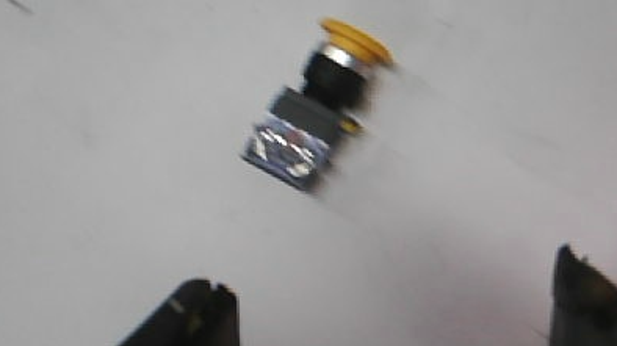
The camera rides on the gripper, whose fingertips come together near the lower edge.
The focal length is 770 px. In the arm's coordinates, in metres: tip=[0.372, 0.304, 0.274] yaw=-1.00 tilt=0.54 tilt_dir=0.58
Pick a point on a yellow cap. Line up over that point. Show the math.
Yellow cap: at (346, 36)
Where the gripper would land: (397, 282)
Offset right in the picture ≈ -0.019 m
Offset up in the picture ≈ 0.107 m
Picture right, in the arm's axes = (cos(yaw), sin(yaw)) = (cos(-1.00), sin(-1.00)) = (0.540, -0.841)
Picture up, in the arm's axes = (-sin(yaw), cos(yaw)) = (0.841, 0.540)
Move = offset right × picture right + offset up × picture up = -0.019 × (0.540, -0.841) + 0.107 × (0.841, 0.540) = (0.080, 0.074) m
Target = tip + move = (0.372, 0.304) + (0.080, 0.074) = (0.452, 0.378) m
Distance to move = √(0.080² + 0.074²) = 0.109 m
Lined up before the move (within 0.02 m)? 0.109 ≥ 0.02, so no
